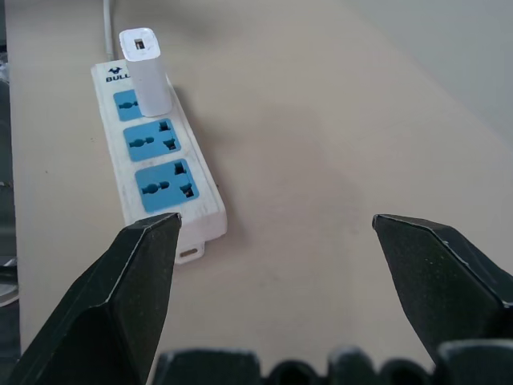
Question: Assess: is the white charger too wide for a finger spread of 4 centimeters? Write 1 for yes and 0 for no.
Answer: 0

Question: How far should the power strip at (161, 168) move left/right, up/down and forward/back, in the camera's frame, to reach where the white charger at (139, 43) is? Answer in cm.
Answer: Left 1.6 centimeters; up 8.3 centimeters; forward 0.4 centimeters

